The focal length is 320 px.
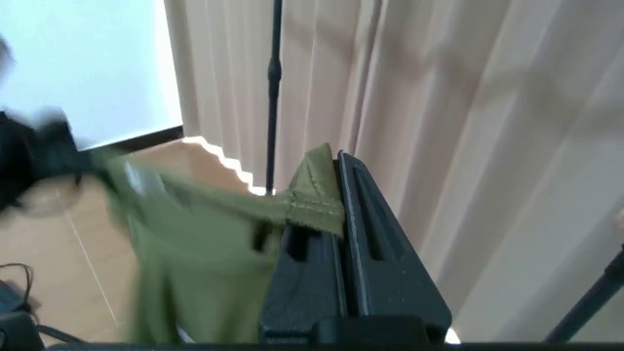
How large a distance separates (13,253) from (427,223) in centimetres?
149.6

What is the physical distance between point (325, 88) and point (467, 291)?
29.19 inches

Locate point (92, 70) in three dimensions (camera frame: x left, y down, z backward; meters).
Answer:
(1.089, -0.522, -1.527)

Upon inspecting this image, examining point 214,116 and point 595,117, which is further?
point 214,116

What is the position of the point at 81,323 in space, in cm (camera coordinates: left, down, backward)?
(73.2, 46.3, -97.8)

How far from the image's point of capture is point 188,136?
1.79m

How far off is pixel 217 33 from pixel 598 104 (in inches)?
44.18

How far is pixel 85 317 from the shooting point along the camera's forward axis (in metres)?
0.99

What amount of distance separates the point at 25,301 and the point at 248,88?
103.0cm

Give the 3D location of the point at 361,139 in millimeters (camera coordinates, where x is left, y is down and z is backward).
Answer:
(-145, -110, -947)

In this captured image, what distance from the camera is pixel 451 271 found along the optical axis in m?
0.95

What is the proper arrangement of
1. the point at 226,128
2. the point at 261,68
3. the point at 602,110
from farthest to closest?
the point at 226,128
the point at 261,68
the point at 602,110

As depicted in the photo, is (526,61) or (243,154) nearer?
(526,61)

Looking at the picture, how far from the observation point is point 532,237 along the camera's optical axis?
74.2cm

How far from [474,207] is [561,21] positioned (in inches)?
17.23

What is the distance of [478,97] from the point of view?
0.68 metres

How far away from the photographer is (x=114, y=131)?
1.72 meters

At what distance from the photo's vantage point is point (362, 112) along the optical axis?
2.969ft

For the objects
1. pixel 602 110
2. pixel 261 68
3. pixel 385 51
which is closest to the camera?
pixel 602 110

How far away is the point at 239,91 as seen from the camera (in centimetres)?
123.5

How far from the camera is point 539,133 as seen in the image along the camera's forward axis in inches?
25.12

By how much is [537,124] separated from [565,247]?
0.973 feet

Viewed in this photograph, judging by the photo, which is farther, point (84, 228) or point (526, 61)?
point (84, 228)
